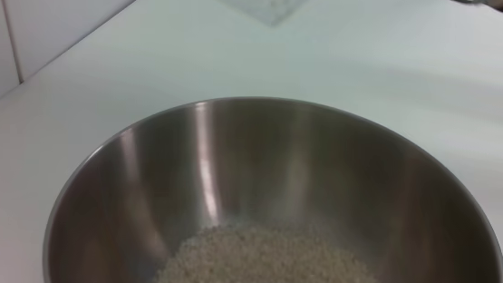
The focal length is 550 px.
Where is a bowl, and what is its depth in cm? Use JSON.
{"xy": [272, 162], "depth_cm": 38.1}
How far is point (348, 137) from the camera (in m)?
0.36
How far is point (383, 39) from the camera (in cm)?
63.2
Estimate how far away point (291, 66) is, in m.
0.58
